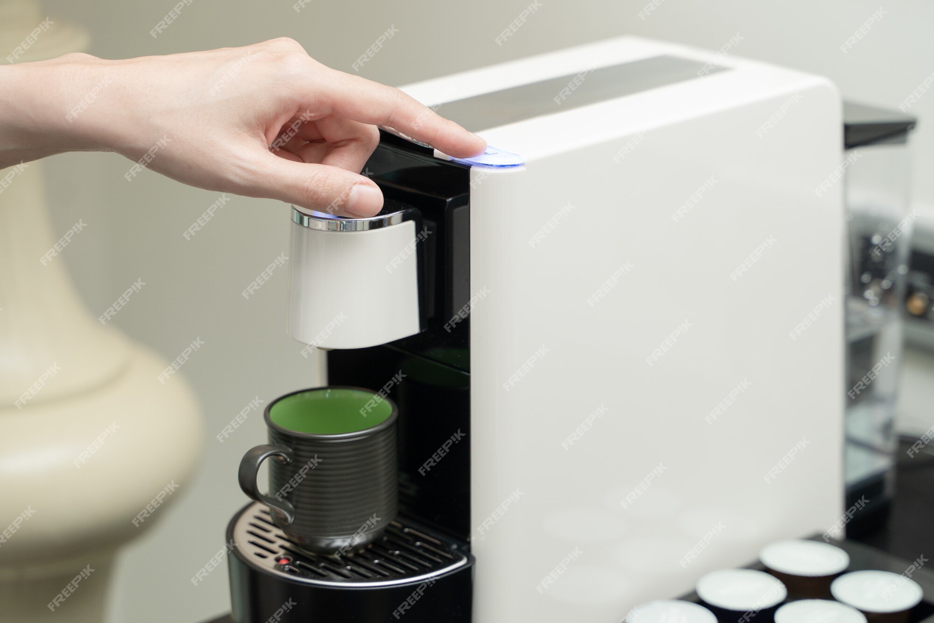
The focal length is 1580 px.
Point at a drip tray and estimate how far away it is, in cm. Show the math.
Position in the image: (350, 569)
Endpoints: (234, 544), (466, 563)
Size in the image = sqrt((466 - 234)**2 + (563 - 544)**2) = 233 px
Physical size ~ 10.2 cm
Depth = focal length * physical size / size in the image = 1580 * 10.2 / 233 = 69.2 cm
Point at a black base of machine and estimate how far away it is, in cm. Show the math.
Position in the image: (346, 580)
Endpoints: (230, 570), (471, 583)
Size in the image = sqrt((471 - 230)**2 + (583 - 570)**2) = 241 px
Physical size ~ 10.5 cm
Depth = focal length * physical size / size in the image = 1580 * 10.5 / 241 = 68.8 cm
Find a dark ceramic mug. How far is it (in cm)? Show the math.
Position in the image: (329, 468)
Endpoints: (327, 554), (329, 387)
Size in the image = sqrt((329 - 327)**2 + (554 - 387)**2) = 167 px
Physical size ~ 7.1 cm
Depth = focal length * physical size / size in the image = 1580 * 7.1 / 167 = 67.2 cm
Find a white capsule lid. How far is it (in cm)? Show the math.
Position in the image: (804, 558)
Endpoints: (759, 554), (849, 561)
Size in the image = sqrt((849 - 759)**2 + (561 - 554)**2) = 90 px
Physical size ~ 4.3 cm
Depth = focal length * physical size / size in the image = 1580 * 4.3 / 90 = 75.5 cm
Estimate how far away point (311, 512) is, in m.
0.674
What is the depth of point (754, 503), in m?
0.787
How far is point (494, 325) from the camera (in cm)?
66.9
